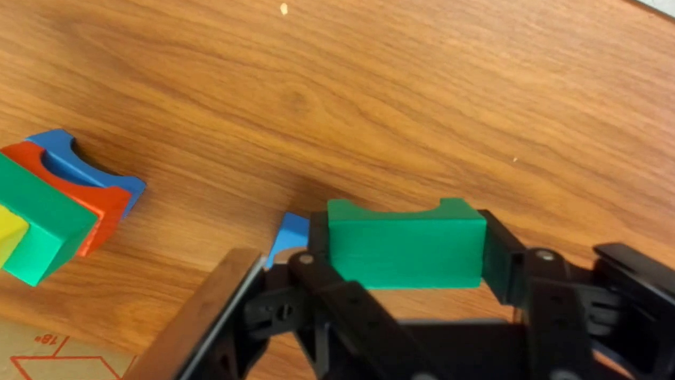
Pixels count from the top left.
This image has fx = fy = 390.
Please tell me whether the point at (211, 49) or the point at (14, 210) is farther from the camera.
point at (211, 49)
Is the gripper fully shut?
No, its jaws are apart, with a block between them.
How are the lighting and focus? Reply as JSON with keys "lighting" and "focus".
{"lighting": "bright", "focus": "slightly soft"}
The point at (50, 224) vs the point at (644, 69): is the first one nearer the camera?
Yes
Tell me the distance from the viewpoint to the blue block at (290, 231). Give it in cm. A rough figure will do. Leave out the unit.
24
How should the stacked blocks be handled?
Gently, without toppling them
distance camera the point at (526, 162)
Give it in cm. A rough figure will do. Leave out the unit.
24
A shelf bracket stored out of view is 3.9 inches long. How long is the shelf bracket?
The shelf bracket is 3.9 inches long.
